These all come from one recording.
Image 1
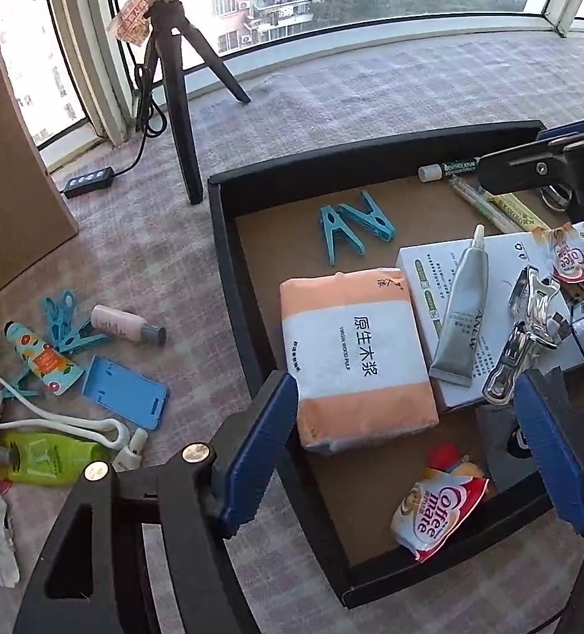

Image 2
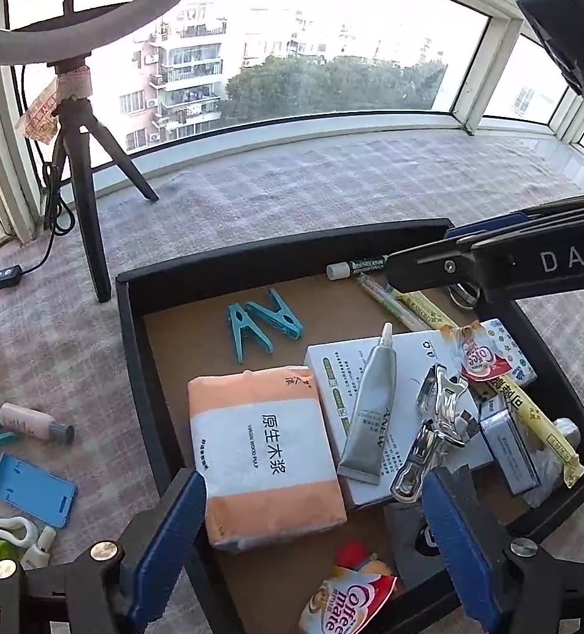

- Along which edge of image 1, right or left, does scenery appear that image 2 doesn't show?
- Left
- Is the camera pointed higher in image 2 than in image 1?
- Yes
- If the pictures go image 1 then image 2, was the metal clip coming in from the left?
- No
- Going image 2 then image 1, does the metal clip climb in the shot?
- Yes
